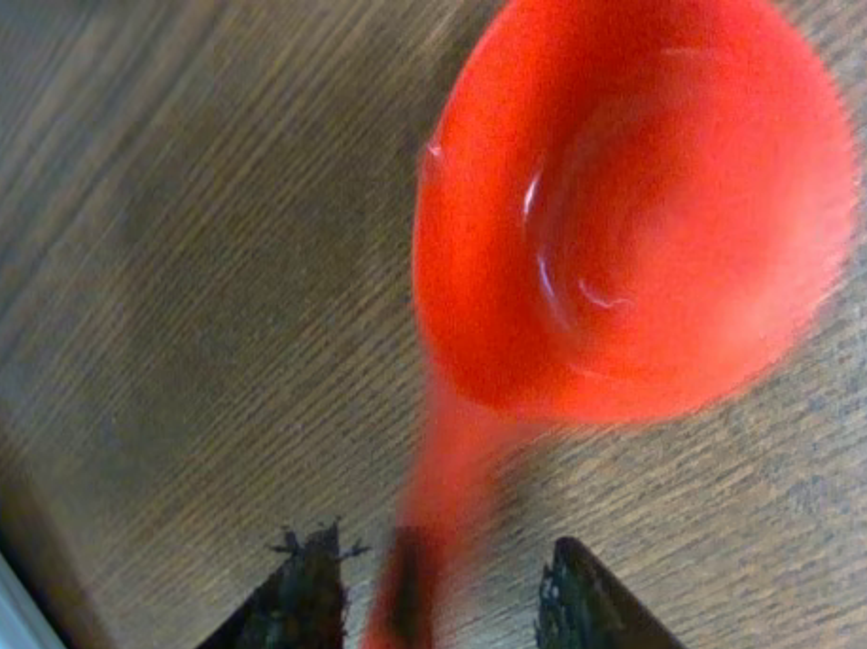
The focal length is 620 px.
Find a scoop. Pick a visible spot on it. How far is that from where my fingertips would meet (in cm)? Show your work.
Where the fingertips would meet: pixel (449, 565), depth ≈ 9.5 cm
Scoop: pixel (635, 218), depth ≈ 9.8 cm
Ahead = object depth − fingertip depth = 9.8 − 9.5 = 0.3 cm
Right of the fingertips ≈ 3.0 cm
Down from the fingertips ≈ -5.4 cm
Distance = √(ahead² + right² + down²) = √(0.3² + 3.0² + (-5.4)²) = 6.2 cm
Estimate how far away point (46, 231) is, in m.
0.162
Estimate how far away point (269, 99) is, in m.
0.127
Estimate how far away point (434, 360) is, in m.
0.123
